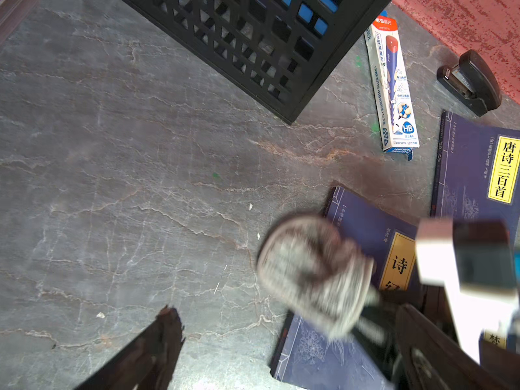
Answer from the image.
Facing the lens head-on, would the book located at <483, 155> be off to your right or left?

Left.

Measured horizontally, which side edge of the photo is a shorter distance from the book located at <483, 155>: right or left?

Right.

